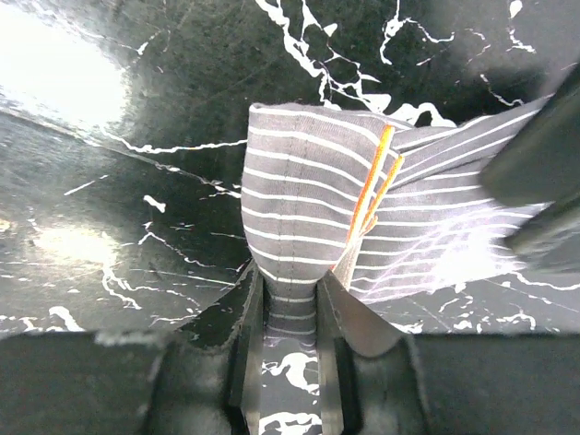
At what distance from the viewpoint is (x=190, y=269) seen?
0.470ft

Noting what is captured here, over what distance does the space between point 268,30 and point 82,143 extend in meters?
0.071

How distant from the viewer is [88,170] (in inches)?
4.68

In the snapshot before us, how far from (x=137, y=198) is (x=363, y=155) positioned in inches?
3.13

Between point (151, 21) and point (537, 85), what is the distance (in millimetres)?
165

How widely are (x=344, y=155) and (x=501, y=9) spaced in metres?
0.096

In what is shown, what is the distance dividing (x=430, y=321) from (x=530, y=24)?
151mm

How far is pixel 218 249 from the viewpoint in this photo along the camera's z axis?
0.473 ft

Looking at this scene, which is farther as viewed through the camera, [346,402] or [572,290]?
[572,290]

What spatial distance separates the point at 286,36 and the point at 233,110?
0.031 meters

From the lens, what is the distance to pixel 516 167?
119 mm

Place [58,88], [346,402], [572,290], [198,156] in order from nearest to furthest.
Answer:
[346,402], [58,88], [198,156], [572,290]

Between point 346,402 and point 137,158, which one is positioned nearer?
point 346,402

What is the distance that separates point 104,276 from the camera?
5.25 inches

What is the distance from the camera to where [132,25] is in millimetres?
108

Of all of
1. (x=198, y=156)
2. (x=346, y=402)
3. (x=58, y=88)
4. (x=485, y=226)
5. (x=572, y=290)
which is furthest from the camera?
(x=572, y=290)

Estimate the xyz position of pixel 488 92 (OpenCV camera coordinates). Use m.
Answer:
(0.087, -0.055, 0.157)

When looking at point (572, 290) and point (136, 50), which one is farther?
point (572, 290)

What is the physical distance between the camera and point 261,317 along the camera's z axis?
109 mm

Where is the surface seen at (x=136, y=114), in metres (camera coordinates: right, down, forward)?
(-0.050, -0.033, 0.117)

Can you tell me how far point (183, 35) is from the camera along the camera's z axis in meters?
0.113

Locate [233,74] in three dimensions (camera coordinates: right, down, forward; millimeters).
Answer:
(-19, -48, 122)

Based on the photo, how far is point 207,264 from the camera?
0.145 meters
